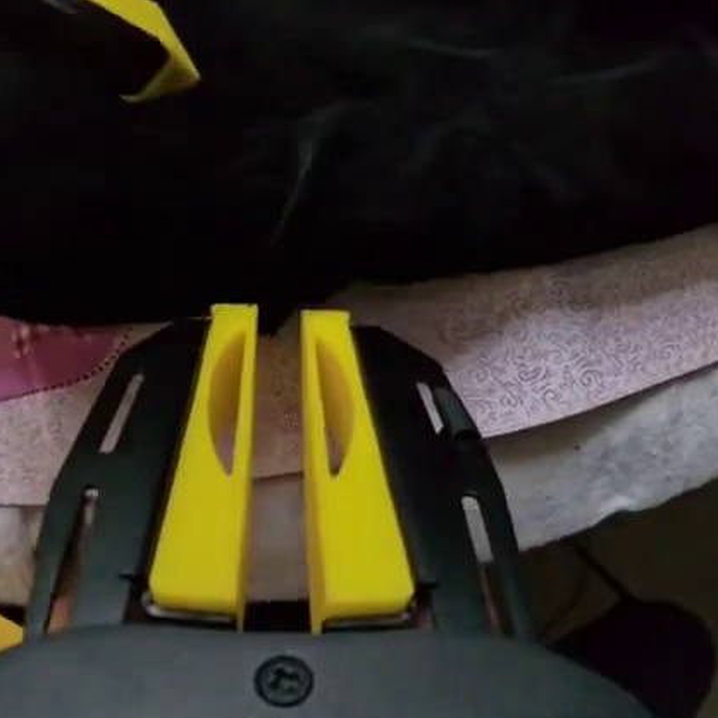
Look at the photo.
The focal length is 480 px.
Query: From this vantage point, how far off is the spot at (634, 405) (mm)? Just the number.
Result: 227
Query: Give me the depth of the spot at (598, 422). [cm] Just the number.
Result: 22.6
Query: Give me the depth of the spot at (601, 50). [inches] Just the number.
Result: 7.9
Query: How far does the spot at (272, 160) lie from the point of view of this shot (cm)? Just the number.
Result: 20.5
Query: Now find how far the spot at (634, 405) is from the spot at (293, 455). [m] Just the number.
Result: 0.170
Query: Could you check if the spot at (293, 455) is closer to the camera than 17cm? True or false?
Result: False
